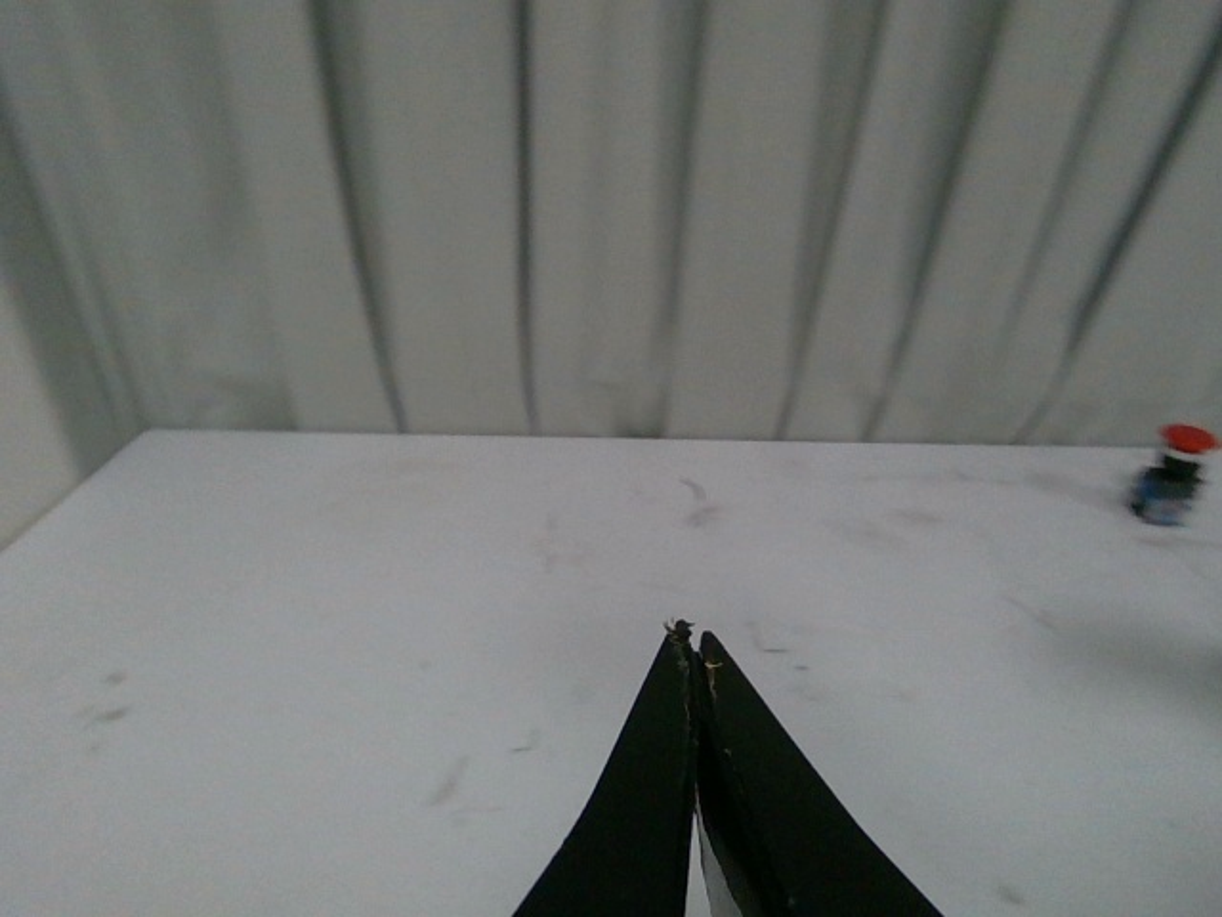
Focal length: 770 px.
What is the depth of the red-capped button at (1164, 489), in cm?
59.0
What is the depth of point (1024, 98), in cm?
52.1
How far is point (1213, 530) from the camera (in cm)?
60.4
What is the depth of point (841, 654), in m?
0.477
